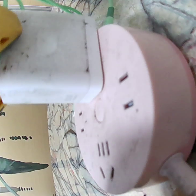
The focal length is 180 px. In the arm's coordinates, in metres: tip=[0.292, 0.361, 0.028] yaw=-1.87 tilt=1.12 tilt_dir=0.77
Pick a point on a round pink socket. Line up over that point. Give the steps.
Round pink socket: at (144, 100)
Where the gripper would land: (120, 190)
Offset right in the picture ≈ 0.020 m
Offset up in the picture ≈ 0.049 m
Picture right, in the arm's axes = (cos(yaw), sin(yaw)) = (cos(-1.87), sin(-1.87)) = (-0.295, -0.956)
Picture up, in the arm's axes = (-sin(yaw), cos(yaw)) = (0.956, -0.295)
Move = offset right * picture right + offset up * picture up = 0.020 * (-0.295, -0.956) + 0.049 * (0.956, -0.295) = (0.041, -0.034) m
Target = tip + move = (0.292, 0.361) + (0.041, -0.034) = (0.333, 0.327) m
Length of the move = sqrt(0.041^2 + (-0.034)^2) = 0.053 m
Lined up before moving (within 0.02 m)? 0.053 >= 0.02, so no
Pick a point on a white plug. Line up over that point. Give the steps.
White plug: at (46, 59)
Where the gripper would land: (120, 190)
Offset right in the picture ≈ -0.016 m
Offset up in the picture ≈ 0.069 m
Picture right, in the arm's axes = (cos(yaw), sin(yaw)) = (cos(-1.87), sin(-1.87)) = (-0.295, -0.956)
Picture up, in the arm's axes = (-sin(yaw), cos(yaw)) = (0.956, -0.295)
Move = offset right * picture right + offset up * picture up = -0.016 * (-0.295, -0.956) + 0.069 * (0.956, -0.295) = (0.071, -0.005) m
Target = tip + move = (0.292, 0.361) + (0.071, -0.005) = (0.363, 0.356) m
Length of the move = sqrt(0.071^2 + (-0.005)^2) = 0.071 m
Lined up before moving (within 0.02 m)? 0.071 >= 0.02, so no
